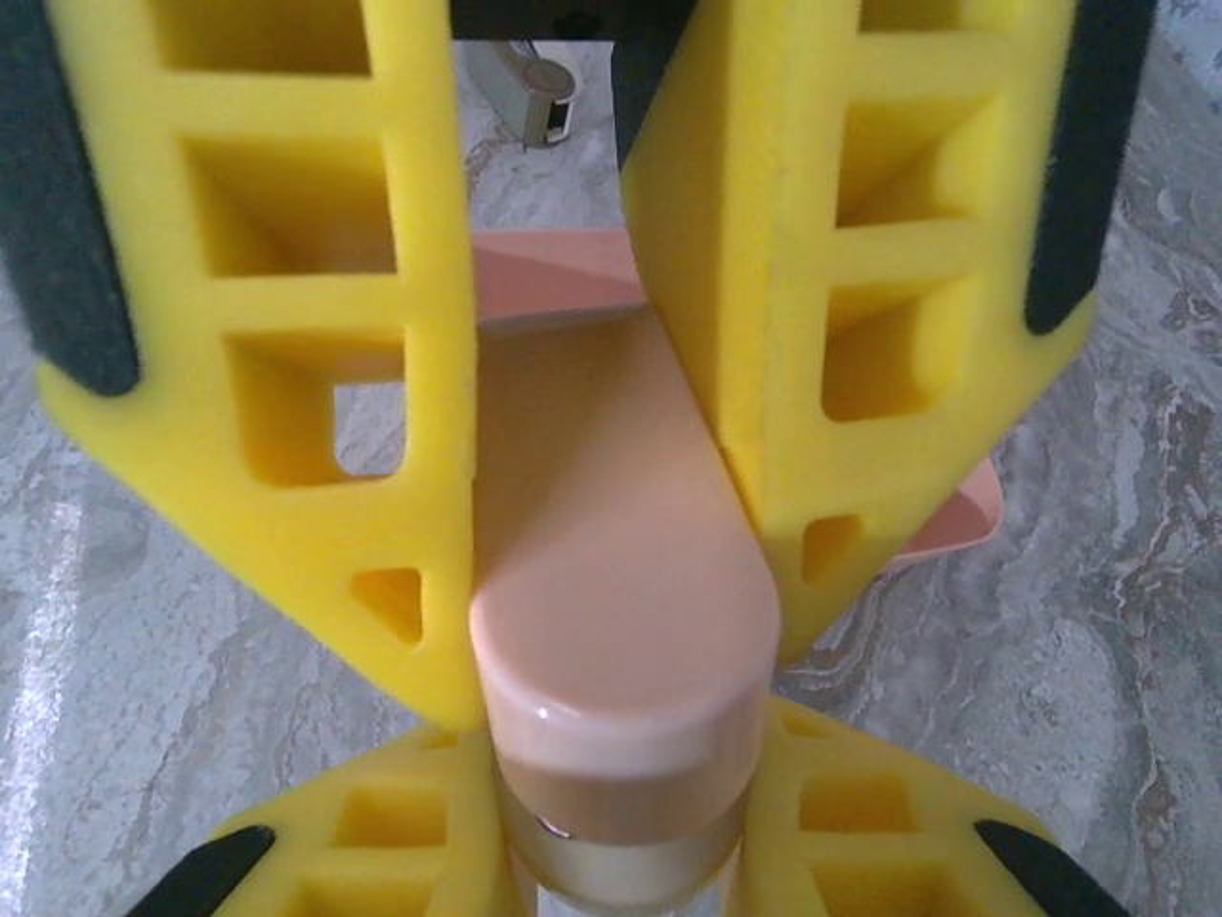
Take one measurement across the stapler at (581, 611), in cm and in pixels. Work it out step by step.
Physical span ≈ 2.1 cm
Edge pixels: (470, 611), (779, 611)
Span in pixels = 779 - 470 = 309 px
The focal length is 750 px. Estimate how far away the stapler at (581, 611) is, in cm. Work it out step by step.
Depth = focal length × physical span / span in pixels = 750 × 2.1 / 309 = 5.1 cm
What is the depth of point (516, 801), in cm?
6.2
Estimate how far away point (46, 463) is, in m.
0.222
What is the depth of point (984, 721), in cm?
25.3
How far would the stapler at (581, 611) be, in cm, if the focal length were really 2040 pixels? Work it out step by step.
Depth = focal length × physical span / span in pixels = 2040 × 2.1 / 309 = 13.9 cm
